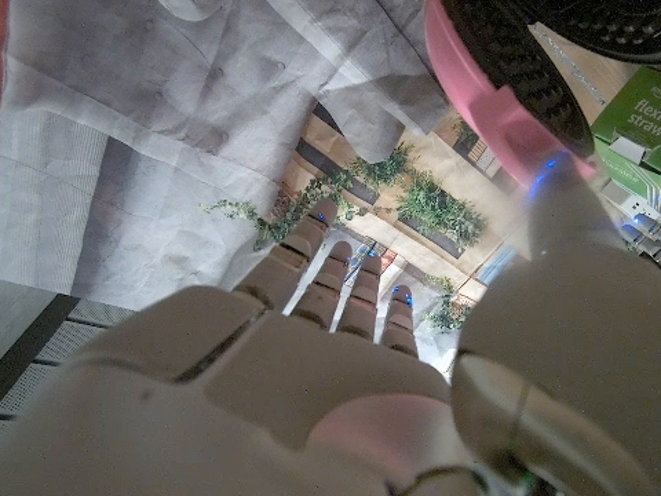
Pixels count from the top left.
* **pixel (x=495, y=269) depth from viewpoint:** 31 inches
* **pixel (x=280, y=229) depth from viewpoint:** 28 inches
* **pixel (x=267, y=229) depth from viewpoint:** 29 inches
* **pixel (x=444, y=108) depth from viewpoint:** 23 inches
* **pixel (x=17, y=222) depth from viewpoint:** 27 inches
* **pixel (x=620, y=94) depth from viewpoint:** 9 inches
